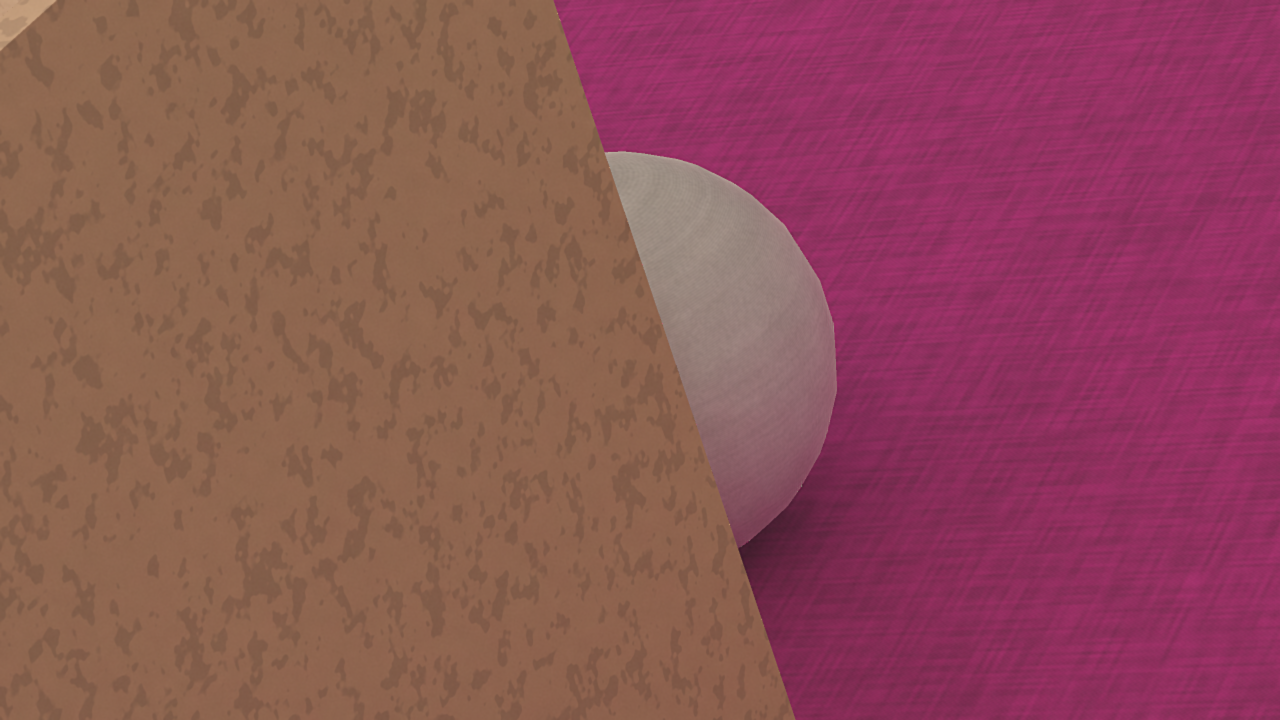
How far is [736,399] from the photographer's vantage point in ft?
2.719

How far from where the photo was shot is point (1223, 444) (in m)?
0.851

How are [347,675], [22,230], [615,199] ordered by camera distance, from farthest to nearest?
1. [615,199]
2. [347,675]
3. [22,230]

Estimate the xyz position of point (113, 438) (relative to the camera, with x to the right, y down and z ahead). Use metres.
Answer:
(-0.056, 0.008, 0.566)

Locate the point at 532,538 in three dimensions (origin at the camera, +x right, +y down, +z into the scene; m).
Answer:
(-0.013, 0.021, 0.632)

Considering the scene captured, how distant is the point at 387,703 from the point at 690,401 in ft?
0.731

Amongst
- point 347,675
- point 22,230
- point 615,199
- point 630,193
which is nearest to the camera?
point 22,230

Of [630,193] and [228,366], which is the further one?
[630,193]

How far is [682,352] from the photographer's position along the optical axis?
0.825 metres

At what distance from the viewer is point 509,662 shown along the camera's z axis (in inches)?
24.74

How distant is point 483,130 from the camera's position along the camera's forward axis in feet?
2.044

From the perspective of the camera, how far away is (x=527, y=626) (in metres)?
0.632

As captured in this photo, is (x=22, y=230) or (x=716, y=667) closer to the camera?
(x=22, y=230)

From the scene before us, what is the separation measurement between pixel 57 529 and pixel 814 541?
317mm

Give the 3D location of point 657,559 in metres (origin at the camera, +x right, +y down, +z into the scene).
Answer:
(0.002, 0.025, 0.655)

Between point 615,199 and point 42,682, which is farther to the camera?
point 615,199

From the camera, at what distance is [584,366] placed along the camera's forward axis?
0.641 m

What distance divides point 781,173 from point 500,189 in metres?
0.359

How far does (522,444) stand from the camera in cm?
63.0

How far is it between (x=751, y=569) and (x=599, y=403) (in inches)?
8.65

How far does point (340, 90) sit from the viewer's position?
0.599m

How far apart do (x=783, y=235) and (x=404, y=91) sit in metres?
0.244

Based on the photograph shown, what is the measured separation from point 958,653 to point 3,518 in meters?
0.293
